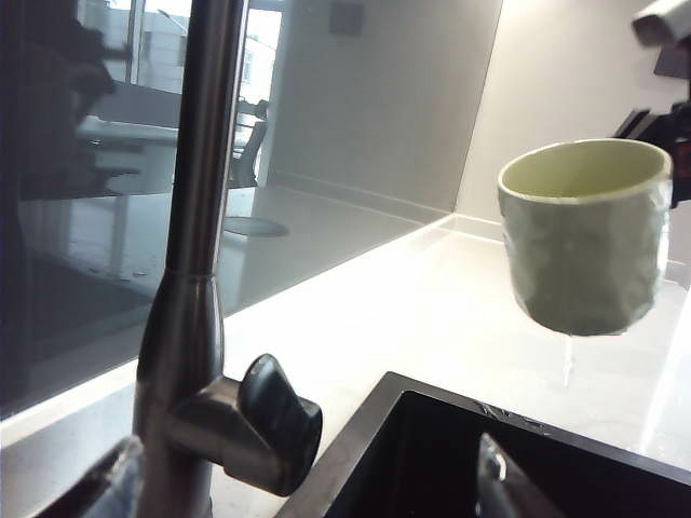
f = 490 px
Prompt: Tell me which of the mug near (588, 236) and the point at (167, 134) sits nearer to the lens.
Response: the mug near (588, 236)

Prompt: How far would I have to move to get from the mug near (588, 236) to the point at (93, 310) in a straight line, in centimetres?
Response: around 28.6cm

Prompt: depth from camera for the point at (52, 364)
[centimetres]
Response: around 27.5cm

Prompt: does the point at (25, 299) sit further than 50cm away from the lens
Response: nope

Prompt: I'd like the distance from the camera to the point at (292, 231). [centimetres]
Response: around 51.5cm

